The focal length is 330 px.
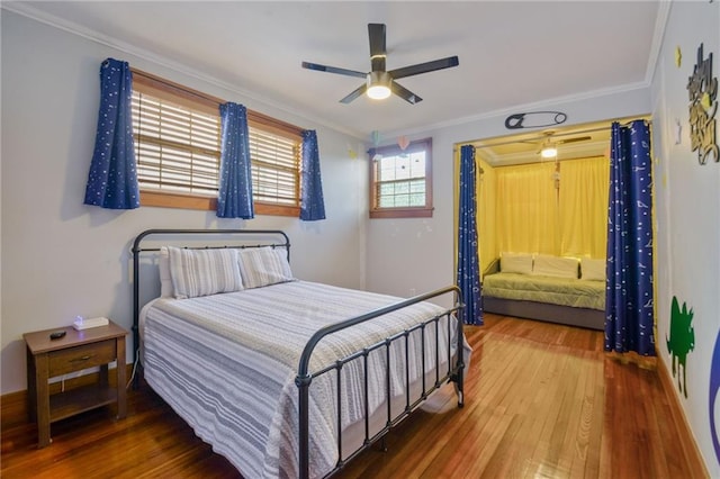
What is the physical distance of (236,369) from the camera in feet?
5.08

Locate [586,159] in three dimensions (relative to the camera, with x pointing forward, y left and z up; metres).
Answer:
(4.93, -3.41, 1.21)

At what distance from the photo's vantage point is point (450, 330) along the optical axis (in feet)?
7.39

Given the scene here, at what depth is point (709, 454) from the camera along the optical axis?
145 cm

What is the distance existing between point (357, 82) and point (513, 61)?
4.47 feet

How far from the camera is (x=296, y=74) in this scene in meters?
2.96

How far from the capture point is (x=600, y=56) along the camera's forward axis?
2.65 meters

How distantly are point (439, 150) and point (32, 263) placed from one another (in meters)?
4.10

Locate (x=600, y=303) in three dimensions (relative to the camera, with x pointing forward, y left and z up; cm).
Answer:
(403, -295, -78)

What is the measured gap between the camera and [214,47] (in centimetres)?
254

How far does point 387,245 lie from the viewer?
4.75 metres

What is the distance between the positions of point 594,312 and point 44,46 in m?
5.79

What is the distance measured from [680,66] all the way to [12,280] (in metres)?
4.19

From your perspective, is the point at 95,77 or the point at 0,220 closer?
the point at 0,220

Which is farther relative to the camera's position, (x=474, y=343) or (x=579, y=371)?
(x=474, y=343)

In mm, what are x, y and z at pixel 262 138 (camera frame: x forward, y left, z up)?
(3590, 1066, 1103)

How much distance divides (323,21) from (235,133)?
1378 millimetres

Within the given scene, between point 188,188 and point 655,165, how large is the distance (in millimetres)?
4200

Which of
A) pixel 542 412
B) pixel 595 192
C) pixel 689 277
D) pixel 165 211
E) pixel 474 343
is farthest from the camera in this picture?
pixel 595 192

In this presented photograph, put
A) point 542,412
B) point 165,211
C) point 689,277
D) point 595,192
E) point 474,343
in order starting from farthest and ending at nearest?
point 595,192 → point 474,343 → point 165,211 → point 542,412 → point 689,277

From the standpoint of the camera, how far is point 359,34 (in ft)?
7.75

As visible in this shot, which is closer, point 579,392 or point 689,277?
point 689,277

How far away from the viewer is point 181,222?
2.86 meters
